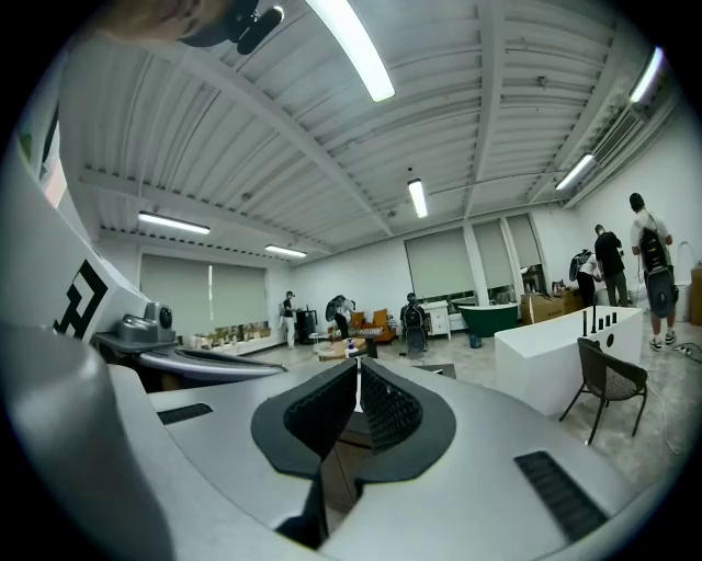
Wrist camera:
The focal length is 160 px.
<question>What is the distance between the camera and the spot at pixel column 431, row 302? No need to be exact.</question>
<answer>approx. 3.7 m</answer>
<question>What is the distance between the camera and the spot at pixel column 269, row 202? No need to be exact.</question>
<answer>approx. 2.4 m</answer>
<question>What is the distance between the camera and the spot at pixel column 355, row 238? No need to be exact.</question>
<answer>approx. 4.7 m</answer>
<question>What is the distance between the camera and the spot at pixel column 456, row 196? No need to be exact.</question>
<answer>approx. 2.9 m</answer>
